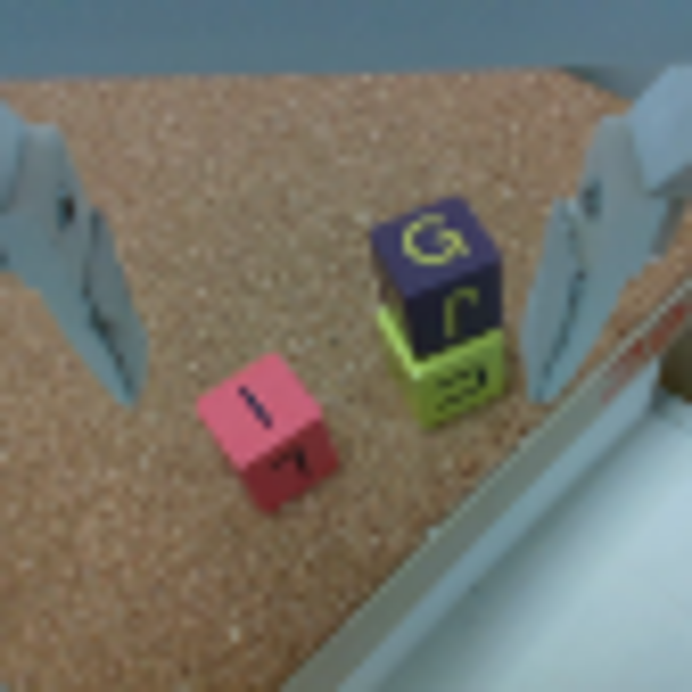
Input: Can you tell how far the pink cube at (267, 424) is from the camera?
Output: 12.2 in
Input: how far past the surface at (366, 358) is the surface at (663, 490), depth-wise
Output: 2.0 in
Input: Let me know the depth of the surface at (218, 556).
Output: 12.0 in
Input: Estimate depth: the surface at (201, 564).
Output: 11.9 in
